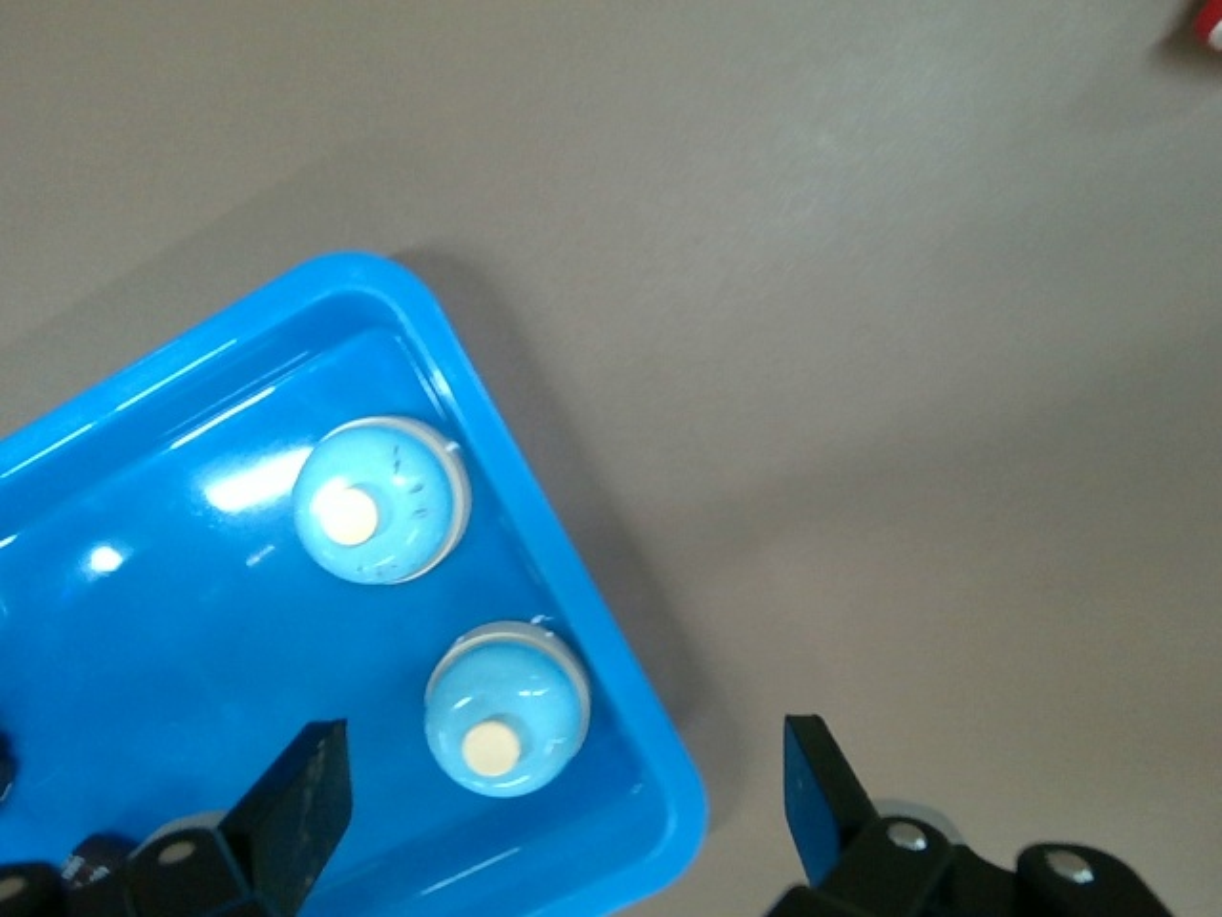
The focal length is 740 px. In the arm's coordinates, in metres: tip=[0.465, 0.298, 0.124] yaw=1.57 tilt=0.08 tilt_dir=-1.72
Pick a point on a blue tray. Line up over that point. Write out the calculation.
Blue tray: pixel (176, 635)
Where the gripper would land: (603, 600)
Error right in the picture ≈ -0.178 m
Error up in the picture ≈ -0.023 m
Picture right, in the arm's axes = (cos(yaw), sin(yaw)) = (cos(1.57), sin(1.57)) = (0.001, 1.000)
Picture up, in the arm's axes = (-sin(yaw), cos(yaw)) = (-1.000, 0.001)
Move = error right × picture right + error up × picture up = -0.178 × (0.001, 1.000) + (-0.023) × (-1.000, 0.001) = (0.023, -0.178) m
Target = tip + move = (0.465, 0.298) + (0.023, -0.178) = (0.488, 0.120) m
Length of the move = √(0.023² + (-0.178)²) = 0.179 m
Lined up before moving (within 0.02 m)? 0.179 ≥ 0.02, so no
